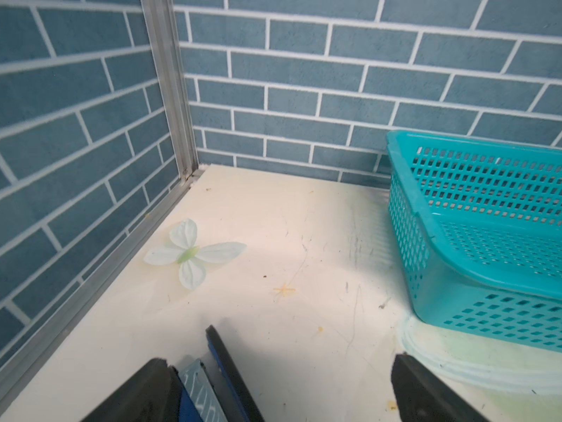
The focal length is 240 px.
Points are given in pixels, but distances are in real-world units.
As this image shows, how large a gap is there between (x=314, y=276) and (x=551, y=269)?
0.318m

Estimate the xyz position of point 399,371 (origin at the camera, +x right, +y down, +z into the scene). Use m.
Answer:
(0.043, 0.054, 0.082)

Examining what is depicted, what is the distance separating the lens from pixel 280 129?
1.474 ft

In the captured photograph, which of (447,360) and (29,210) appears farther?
(29,210)

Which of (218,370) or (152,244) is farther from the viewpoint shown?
(152,244)

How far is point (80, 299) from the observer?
273mm

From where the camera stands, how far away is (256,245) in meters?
0.304

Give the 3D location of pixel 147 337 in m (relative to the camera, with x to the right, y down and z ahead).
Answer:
(-0.120, 0.106, 0.205)

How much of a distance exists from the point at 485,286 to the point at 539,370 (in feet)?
0.425

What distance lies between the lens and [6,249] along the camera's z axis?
21.7 cm

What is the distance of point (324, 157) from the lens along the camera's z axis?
18.14 inches

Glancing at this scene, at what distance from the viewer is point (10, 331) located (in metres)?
0.223

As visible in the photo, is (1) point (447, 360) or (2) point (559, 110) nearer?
(1) point (447, 360)

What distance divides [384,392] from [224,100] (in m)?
0.454

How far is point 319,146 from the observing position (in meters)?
0.451

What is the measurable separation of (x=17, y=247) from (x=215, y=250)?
187mm

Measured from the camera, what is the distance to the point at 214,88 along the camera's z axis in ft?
1.420

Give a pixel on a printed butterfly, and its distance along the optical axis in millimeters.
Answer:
(190, 254), 285 millimeters
